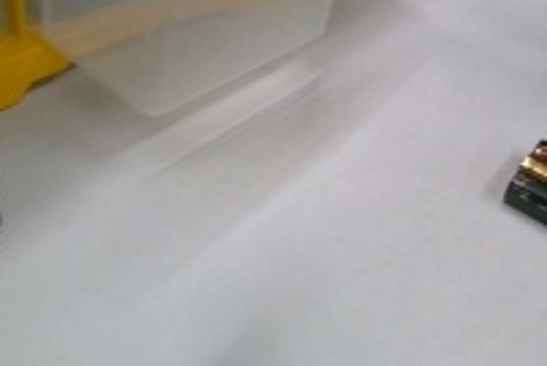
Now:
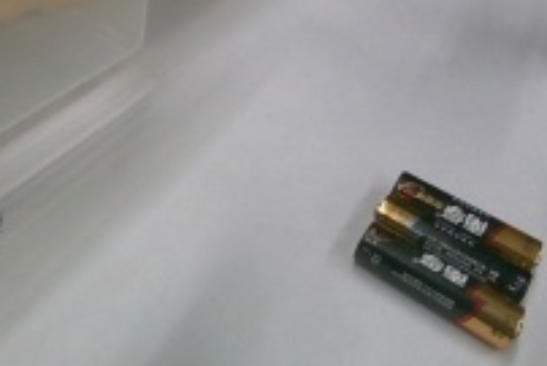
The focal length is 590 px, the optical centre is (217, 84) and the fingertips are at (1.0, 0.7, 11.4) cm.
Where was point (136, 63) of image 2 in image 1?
[305, 55]
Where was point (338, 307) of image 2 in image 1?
[494, 229]
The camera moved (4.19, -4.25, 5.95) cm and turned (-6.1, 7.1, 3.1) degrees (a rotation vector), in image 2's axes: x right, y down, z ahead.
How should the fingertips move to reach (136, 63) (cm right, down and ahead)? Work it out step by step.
Match in image 1: (305, 55)
Lens distortion: small
Without the rotation = (305, 55) rotated by (6.1, -7.1, -3.1) degrees = (228, -11)
Parallax in x = 228 - 136 = 92 px
Pixels from centre = 228 - 217 = 11 px
Depth = (focal length × move right - pixels from centre × move ahead) / parallax = (590 × 4.19 - 11 × 5.95) / 92 = (2472.1 - 65.45) / 92 = 2406.65 / 92 = 26.2 cm
Right of the camera = (x - centre x) × depth / focal length = (136 - 217) × 26.2 / 590 = -3.6 cm
Down from the camera = (y - centre y) × depth / focal length = (63 - 84) × 26.2 / 590 = -0.9 cm
From the fingertips = (right, down, depth) - fingertips = (-3.6, -0.9, 26.2) - (1.0, 0.7, 11.4) = (-4.6, -1.6, 14.8) cm
Would closing now pinch that exact spot? no
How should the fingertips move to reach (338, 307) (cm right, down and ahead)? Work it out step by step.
Match in image 1: (494, 229)
Lens distortion: small
Without the rotation = (494, 229) rotated by (6.1, -7.1, -3.1) degrees = (410, 146)
Parallax in y = 146 - 307 = -161 px
Pixels from centre = 146 - 84 = 62 px
Depth = (focal length × move down - pixels from centre × move ahead) / parallax = (590 × (-4.25) - 62 × 5.95) / (-161) = (-2507.5 - 368.9) / (-161) = -2876.4 / (-161) = 17.9 cm
Right of the camera = (x - centre x) × depth / focal length = (338 - 217) × 17.9 / 590 = 3.7 cm
Down from the camera = (y - centre y) × depth / focal length = (307 - 84) × 17.9 / 590 = 6.8 cm
From the fingertips = (right, down, depth) - fingertips = (3.7, 6.8, 17.9) - (1.0, 0.7, 11.4) = (2.7, 6.1, 6.5) cm
Would closing now pinch that exact spot? no
